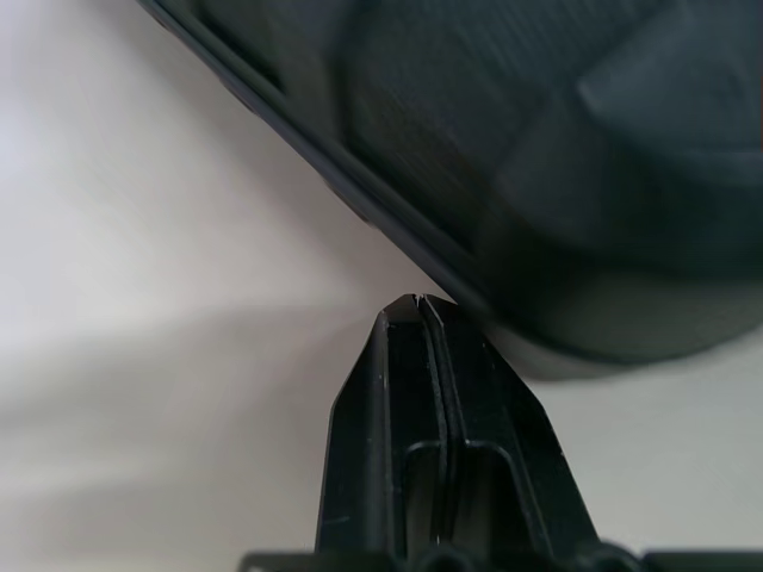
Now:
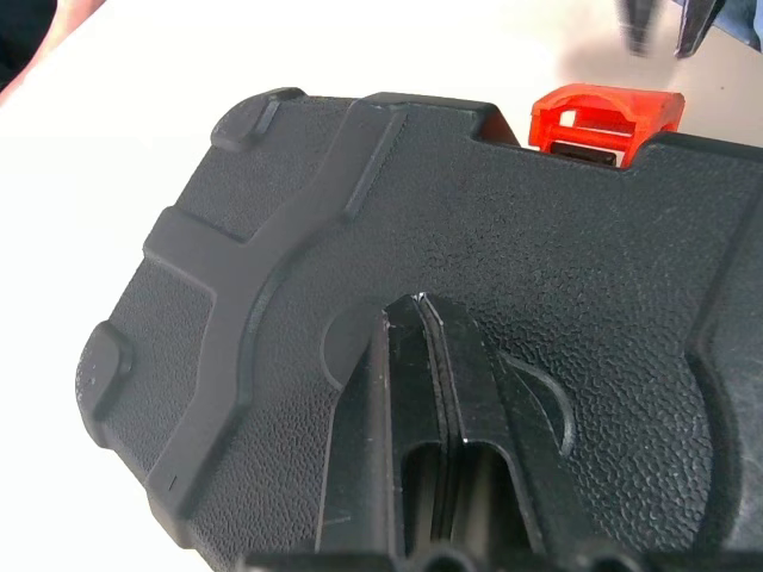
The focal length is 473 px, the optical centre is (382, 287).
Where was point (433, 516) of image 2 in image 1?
on the gripper
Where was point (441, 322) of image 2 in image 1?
on the gripper
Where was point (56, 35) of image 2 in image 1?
out of view
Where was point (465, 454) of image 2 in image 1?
on the gripper
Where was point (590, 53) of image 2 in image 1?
out of view
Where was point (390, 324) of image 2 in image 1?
on the gripper
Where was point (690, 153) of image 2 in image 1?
out of view
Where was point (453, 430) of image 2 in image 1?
on the gripper
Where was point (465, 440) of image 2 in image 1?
on the gripper
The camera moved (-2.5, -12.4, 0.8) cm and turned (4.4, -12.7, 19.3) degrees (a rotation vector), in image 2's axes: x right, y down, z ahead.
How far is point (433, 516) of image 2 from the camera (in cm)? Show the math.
In image 1: it moves with the camera, so can't triangulate
Depth by eye: about 6.3 cm
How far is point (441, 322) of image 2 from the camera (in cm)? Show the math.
In image 1: it moves with the camera, so can't triangulate
Depth by eye: about 8.1 cm
